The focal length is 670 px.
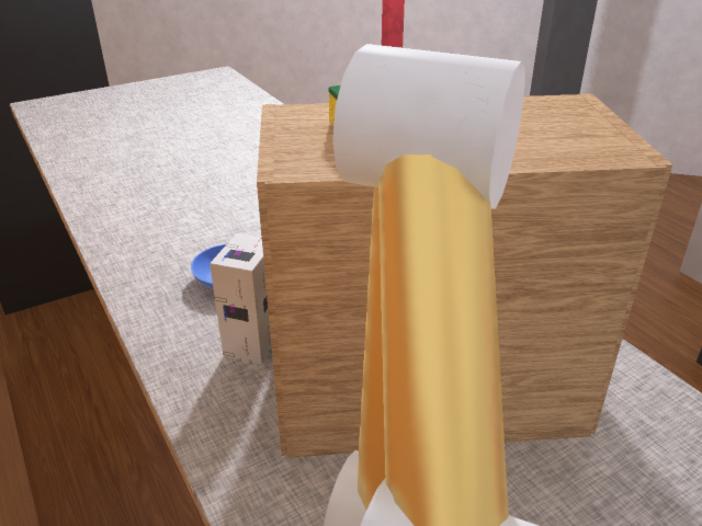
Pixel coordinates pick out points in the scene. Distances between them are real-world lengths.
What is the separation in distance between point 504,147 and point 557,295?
1.154 ft

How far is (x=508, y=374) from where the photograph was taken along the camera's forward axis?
758 mm

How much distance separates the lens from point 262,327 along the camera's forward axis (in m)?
0.920

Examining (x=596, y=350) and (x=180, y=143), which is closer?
(x=596, y=350)

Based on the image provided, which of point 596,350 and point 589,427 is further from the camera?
point 589,427

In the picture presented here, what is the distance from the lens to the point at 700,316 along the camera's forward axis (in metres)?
2.491

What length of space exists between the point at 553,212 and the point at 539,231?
24 millimetres

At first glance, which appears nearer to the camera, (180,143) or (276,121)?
(276,121)

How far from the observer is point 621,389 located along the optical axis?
0.898 meters

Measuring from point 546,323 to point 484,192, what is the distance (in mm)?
386

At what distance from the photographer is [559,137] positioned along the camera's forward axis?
0.685 meters

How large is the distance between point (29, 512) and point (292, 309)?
131.7 cm

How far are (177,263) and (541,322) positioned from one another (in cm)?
67.4

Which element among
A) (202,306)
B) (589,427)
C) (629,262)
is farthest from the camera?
(202,306)

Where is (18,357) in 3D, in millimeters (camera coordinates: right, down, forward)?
(-1156, 329, 2312)

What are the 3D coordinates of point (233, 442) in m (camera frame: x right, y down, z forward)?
(-0.146, 0.222, 0.824)

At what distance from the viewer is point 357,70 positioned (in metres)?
0.386

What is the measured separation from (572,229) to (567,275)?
5.6cm

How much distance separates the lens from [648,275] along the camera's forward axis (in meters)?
2.714

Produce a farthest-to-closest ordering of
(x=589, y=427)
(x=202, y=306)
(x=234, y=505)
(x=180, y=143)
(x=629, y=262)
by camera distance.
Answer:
(x=180, y=143), (x=202, y=306), (x=589, y=427), (x=234, y=505), (x=629, y=262)

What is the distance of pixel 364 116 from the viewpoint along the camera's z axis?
38.0cm

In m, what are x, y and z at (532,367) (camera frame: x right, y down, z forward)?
(0.206, 0.119, 0.755)

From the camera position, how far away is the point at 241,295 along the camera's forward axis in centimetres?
88.0
